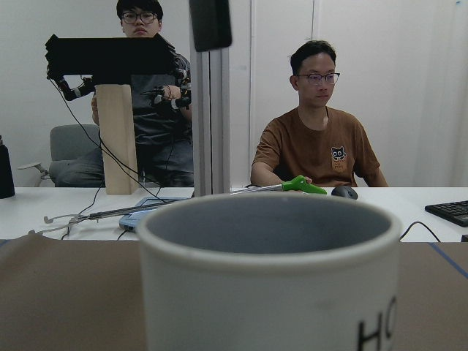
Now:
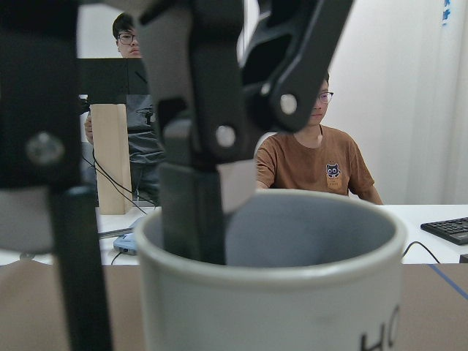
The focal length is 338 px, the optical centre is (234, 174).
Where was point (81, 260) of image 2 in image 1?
moved
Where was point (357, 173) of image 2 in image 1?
[362, 156]
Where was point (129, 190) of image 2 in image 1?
[135, 171]
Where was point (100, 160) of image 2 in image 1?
[106, 141]
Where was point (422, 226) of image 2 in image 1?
[426, 208]
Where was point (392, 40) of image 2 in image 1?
[403, 20]
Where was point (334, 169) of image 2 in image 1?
[339, 152]
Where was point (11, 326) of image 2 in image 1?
[20, 296]
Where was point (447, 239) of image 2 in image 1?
[450, 220]
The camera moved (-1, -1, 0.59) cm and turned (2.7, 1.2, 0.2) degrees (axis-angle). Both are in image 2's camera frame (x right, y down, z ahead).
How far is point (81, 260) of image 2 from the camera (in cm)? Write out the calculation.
Match in image 1: it moved, so can't triangulate
Estimated depth ≈ 8.4 cm
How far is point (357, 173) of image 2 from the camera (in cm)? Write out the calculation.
Match in image 1: (362, 156)
Lens distortion: small
With the camera's turn undone = (362, 156) rotated by (-2.7, -1.2, -0.2) degrees = (354, 172)
Disparity in x = 354 - 357 = -3 px, too small to triangulate
Estimated depth ≈ 152.5 cm
